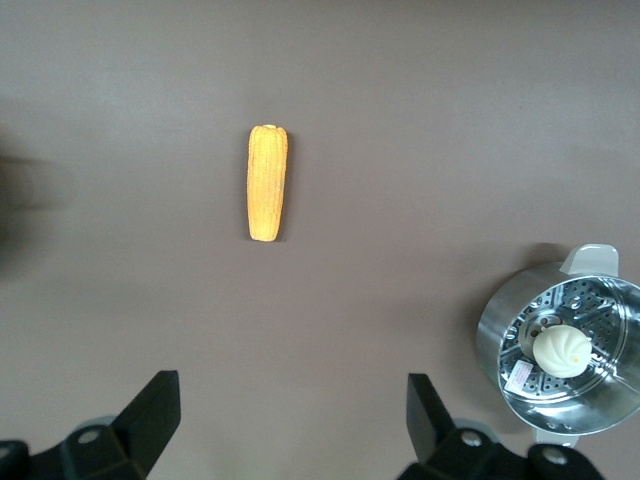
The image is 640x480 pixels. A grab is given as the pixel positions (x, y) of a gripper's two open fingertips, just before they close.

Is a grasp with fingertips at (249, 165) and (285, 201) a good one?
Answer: No

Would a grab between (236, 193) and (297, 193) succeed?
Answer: Yes

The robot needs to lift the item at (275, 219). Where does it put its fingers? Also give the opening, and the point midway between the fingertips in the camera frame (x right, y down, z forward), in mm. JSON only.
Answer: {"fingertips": [[242, 181], [292, 186]], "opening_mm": 70, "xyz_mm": [-76, -80, 538]}

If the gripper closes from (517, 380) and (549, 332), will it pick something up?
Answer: No

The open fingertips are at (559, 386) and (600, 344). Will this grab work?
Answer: No

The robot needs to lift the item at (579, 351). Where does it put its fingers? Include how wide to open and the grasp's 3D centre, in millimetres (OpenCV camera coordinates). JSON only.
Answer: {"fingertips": [[538, 370], [579, 326]], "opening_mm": 90, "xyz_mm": [361, 164, 586]}

